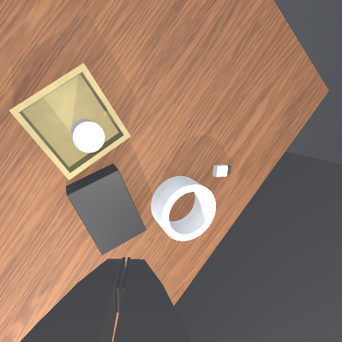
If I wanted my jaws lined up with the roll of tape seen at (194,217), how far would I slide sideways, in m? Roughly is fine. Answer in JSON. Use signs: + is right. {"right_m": 0.08}
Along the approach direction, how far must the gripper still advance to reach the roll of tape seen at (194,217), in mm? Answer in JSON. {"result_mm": 323}
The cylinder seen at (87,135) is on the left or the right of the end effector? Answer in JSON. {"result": "left"}
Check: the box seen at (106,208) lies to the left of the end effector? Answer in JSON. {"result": true}
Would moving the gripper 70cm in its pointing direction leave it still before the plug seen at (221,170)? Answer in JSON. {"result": false}
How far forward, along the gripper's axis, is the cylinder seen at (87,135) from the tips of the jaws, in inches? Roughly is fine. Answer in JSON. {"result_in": 8}
